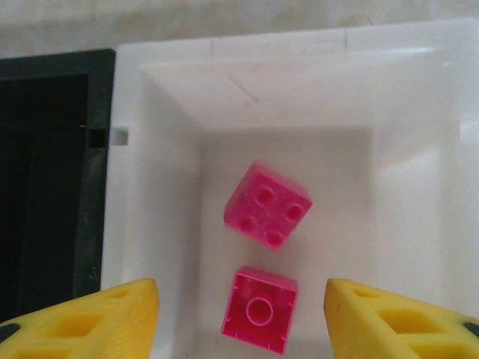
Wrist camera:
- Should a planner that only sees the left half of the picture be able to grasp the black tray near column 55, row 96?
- yes
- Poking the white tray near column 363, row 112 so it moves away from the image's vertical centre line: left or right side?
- left
